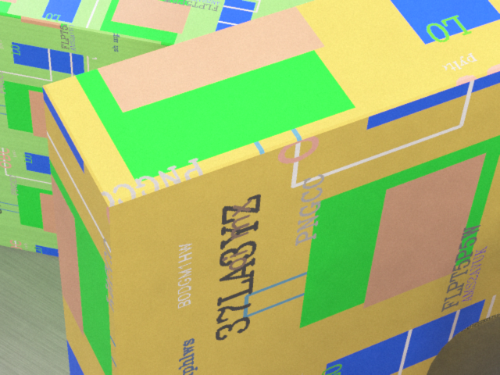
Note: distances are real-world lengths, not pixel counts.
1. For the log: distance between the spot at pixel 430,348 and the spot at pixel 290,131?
0.190 metres
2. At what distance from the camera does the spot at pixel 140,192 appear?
0.423 metres
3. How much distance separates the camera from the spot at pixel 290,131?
0.441 metres
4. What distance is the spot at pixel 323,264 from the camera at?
0.503 metres
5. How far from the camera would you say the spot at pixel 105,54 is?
0.639 metres
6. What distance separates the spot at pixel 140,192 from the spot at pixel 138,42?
0.217 metres
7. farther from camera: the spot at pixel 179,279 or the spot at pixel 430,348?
the spot at pixel 430,348
